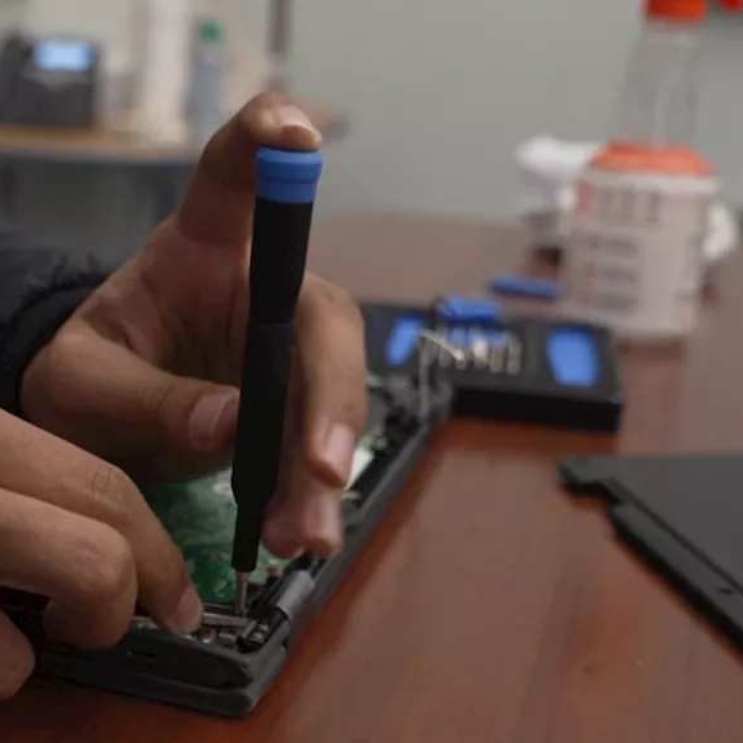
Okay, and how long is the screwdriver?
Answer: About 0.15 m, I think.
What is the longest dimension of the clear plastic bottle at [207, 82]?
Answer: Looks like 0.15 m.
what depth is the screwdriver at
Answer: It's 0.54 m away.
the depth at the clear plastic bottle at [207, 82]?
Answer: Somewhere near 2.03 m.
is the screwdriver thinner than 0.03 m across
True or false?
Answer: true
